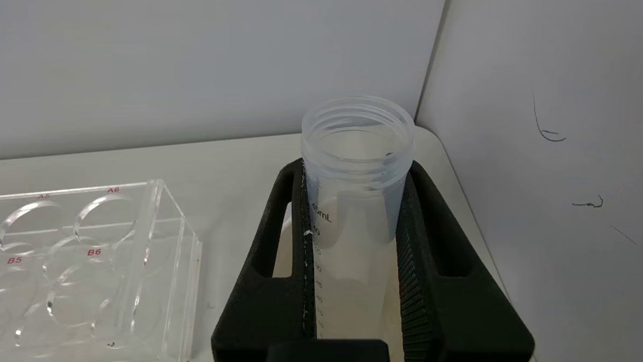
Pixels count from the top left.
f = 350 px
What's the camera depth reading for the point at (590, 275)?

approx. 15.4 centimetres

Does the gap between the lens and the point at (6, 117) exceed 40 centimetres?

no

Which is further into the scene, the point at (433, 284) or the point at (493, 101)?

the point at (493, 101)

I'd like the distance from the camera to the point at (560, 247).

approx. 17.0 centimetres

For this photo, is the point at (102, 135) or the point at (442, 218) closer to the camera?

the point at (442, 218)

Estimate how far the point at (590, 275) lies from the point at (442, 218) in the physical scene.

approx. 10.5 centimetres

How far is it from the point at (493, 101) over to the point at (560, 247)?

approx. 9.3 centimetres

